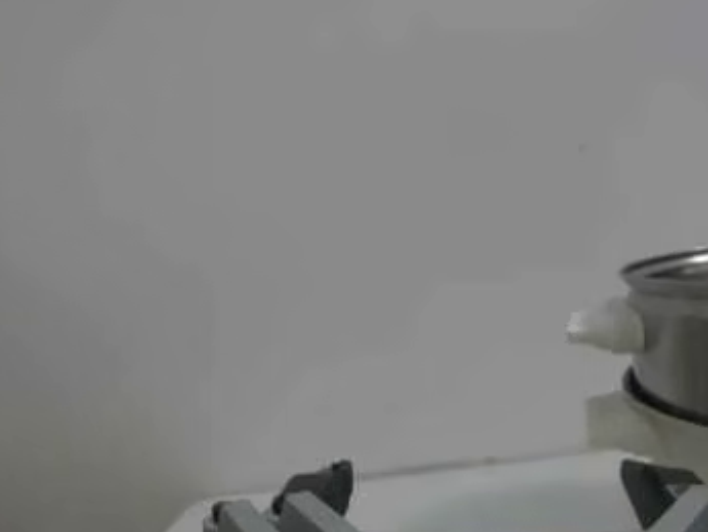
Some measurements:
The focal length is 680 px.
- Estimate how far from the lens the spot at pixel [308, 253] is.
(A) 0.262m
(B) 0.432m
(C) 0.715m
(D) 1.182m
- C
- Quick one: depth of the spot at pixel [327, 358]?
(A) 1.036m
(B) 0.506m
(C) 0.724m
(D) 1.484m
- C
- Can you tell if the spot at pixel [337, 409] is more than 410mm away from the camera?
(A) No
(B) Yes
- B
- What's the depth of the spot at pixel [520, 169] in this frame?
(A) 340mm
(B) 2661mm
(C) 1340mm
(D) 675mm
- D
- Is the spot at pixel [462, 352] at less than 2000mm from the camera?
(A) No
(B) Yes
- B
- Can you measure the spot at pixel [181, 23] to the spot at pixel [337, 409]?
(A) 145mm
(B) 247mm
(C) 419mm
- C
